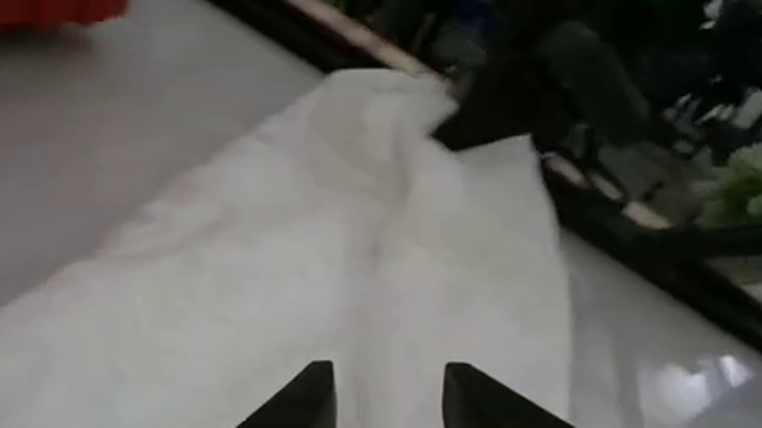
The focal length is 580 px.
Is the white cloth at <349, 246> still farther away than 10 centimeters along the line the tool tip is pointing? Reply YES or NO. YES.
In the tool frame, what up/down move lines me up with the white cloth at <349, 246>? 3.5 centimeters down.
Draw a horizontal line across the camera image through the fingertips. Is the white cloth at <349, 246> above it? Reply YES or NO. YES.
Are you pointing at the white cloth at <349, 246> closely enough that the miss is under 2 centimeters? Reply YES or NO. NO.
